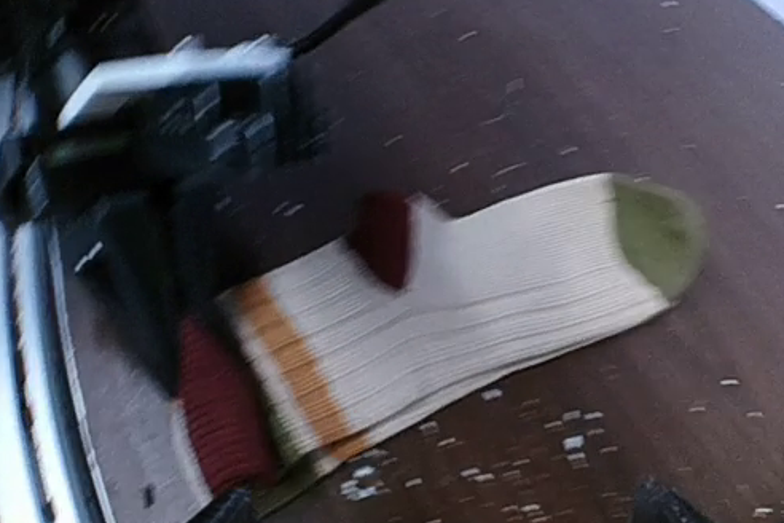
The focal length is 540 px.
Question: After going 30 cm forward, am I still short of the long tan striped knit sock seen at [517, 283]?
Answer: No

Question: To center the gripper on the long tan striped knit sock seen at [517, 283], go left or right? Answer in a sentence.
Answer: To bring the tool in line with the long tan striped knit sock seen at [517, 283], nudge it right.

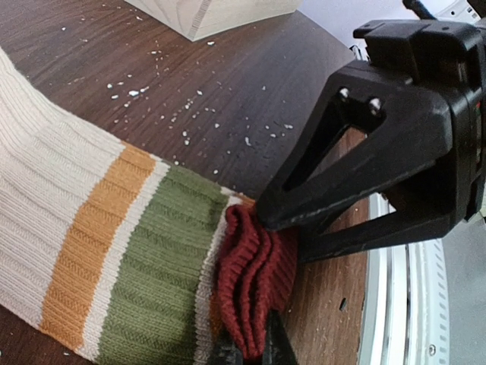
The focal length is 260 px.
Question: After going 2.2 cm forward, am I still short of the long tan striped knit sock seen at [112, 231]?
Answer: No

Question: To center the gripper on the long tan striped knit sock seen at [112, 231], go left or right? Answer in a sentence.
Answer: To bring the tool in line with the long tan striped knit sock seen at [112, 231], nudge it left.

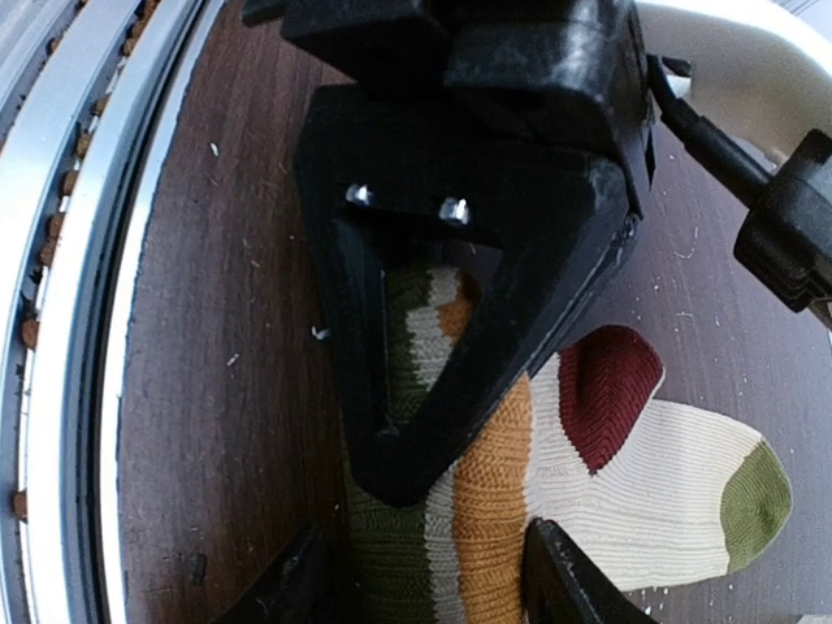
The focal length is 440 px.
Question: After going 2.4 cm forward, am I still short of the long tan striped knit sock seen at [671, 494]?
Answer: Yes

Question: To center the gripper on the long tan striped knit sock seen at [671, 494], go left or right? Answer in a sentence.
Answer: To bring the tool in line with the long tan striped knit sock seen at [671, 494], nudge it right.

